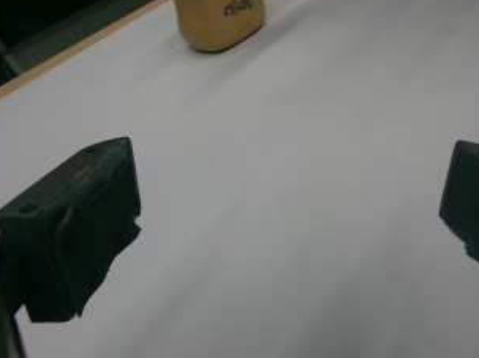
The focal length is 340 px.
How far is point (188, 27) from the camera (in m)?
0.305
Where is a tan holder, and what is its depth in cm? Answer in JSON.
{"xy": [220, 7], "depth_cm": 28.9}
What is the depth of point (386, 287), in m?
0.137
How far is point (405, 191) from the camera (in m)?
0.168
